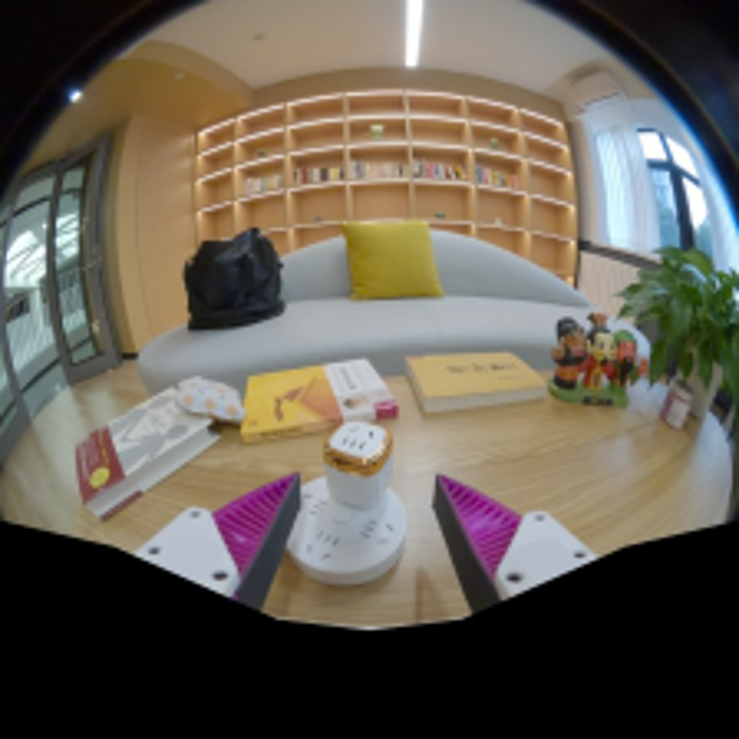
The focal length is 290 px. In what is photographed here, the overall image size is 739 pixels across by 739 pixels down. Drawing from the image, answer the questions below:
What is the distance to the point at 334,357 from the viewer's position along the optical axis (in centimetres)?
76.5

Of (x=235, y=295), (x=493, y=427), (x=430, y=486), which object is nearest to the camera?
(x=430, y=486)

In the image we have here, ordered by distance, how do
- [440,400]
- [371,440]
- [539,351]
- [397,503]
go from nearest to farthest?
[371,440] < [397,503] < [440,400] < [539,351]

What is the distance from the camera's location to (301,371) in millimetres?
454

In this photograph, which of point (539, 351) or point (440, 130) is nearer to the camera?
point (539, 351)

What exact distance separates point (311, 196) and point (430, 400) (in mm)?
2614

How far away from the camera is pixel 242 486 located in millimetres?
260

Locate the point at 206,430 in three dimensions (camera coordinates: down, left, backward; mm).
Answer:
(76, 200, -306)

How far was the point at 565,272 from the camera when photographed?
7.954ft

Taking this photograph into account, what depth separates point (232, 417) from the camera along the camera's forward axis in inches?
12.93

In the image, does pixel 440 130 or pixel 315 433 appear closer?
pixel 315 433

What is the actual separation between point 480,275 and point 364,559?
133.9 cm

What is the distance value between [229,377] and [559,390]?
29.04 inches

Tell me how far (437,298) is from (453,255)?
0.266 metres

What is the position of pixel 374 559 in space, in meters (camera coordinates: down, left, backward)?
(0.132, -0.003, -0.167)

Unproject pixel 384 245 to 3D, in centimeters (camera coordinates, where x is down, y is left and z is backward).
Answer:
(-51.4, -6.0, -113.5)

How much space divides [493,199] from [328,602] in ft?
10.024

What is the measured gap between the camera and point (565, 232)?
223.7cm

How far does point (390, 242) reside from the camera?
1.137m

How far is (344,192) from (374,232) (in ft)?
4.782

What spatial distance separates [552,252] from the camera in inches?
98.00

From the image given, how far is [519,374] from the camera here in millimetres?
407

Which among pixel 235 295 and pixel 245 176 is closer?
pixel 235 295
